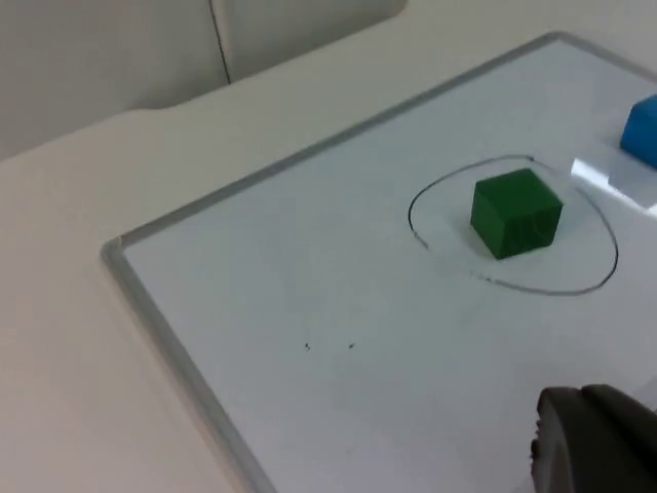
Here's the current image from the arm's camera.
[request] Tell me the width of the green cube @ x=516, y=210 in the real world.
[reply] 2.8 in
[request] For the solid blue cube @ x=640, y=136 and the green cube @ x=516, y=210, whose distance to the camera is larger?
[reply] The solid blue cube
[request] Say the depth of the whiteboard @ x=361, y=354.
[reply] 18.1 in
